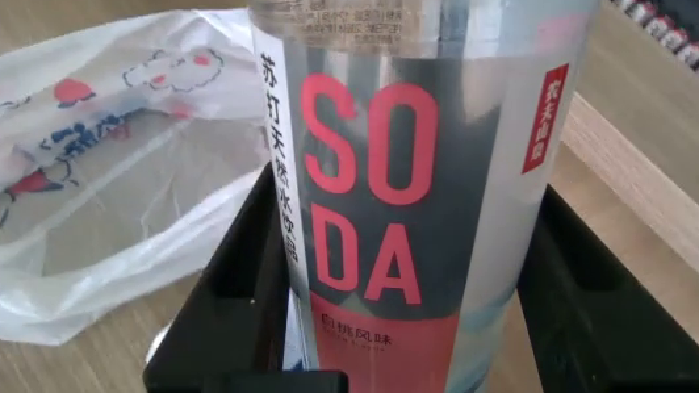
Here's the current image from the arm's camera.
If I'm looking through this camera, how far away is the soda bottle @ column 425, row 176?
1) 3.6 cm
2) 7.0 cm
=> 2)
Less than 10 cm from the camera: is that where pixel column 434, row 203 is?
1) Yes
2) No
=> 1)
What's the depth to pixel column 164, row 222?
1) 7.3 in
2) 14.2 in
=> 2)
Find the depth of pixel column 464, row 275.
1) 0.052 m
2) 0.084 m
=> 2)
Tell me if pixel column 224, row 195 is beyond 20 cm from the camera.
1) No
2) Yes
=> 2)
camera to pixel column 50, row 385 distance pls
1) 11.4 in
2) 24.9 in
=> 1)
